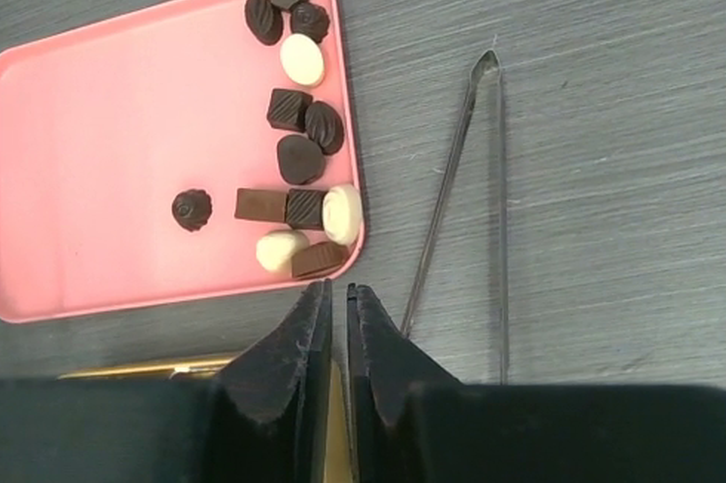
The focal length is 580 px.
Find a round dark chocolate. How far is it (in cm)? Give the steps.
Position in the image: (301, 157)
Edge pixels: (300, 137), (300, 184)
Size in the image = 184 - 137 = 47 px
Physical size ≈ 3.1 cm
Distance = focal length * physical size / size in the image = 580 * 3.1 / 47 = 38.3 cm
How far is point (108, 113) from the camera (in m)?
0.442
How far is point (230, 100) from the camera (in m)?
0.415
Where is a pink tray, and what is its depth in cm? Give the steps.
Position in the image: (116, 114)
Edge pixels: (116, 18), (153, 303)
Size in the image = sqrt((153 - 116)^2 + (303 - 18)^2) = 287 px
Physical size ≈ 22.1 cm
Distance = focal length * physical size / size in the image = 580 * 22.1 / 287 = 44.7 cm
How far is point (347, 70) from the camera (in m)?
0.396
